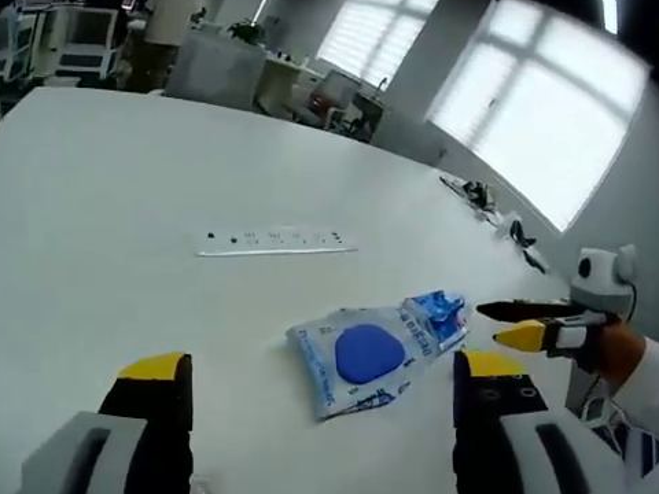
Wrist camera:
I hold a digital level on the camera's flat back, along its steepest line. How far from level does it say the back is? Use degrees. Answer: 57
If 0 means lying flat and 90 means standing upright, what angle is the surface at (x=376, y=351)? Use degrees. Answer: 2
